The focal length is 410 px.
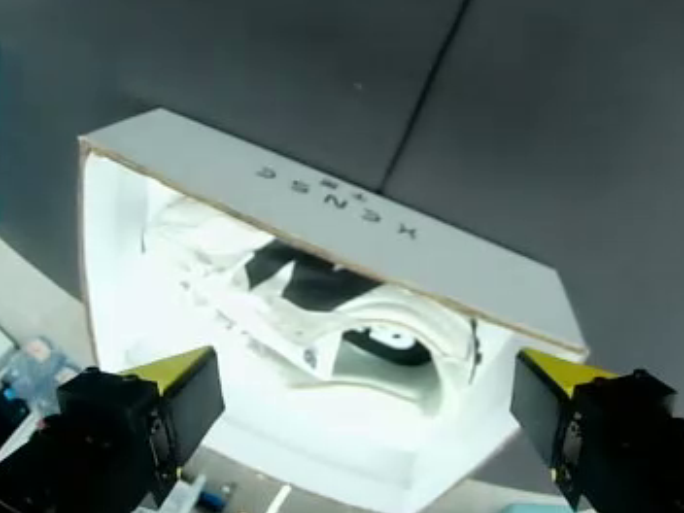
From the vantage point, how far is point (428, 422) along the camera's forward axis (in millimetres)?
277

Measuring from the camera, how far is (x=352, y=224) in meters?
0.264

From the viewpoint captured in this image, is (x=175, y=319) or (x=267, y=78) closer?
(x=267, y=78)

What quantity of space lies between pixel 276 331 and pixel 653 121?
32.0cm

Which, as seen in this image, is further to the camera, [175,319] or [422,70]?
[175,319]

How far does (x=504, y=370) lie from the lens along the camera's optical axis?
0.332m

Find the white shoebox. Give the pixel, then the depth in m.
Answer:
(333, 197), 0.288 m

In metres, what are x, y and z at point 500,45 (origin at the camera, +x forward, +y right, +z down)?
(0.241, 0.109, -0.144)

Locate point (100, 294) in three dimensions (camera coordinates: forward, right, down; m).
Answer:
(0.341, -0.229, 0.042)

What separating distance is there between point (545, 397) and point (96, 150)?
28.9cm

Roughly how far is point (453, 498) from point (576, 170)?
6.927ft

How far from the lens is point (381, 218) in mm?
285

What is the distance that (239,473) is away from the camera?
2.136 meters

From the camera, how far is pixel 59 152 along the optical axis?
0.380 metres

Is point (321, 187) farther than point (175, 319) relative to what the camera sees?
No

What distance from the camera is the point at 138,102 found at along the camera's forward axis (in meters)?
0.326

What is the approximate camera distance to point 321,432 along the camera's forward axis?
0.453 meters

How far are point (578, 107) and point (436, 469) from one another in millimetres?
364
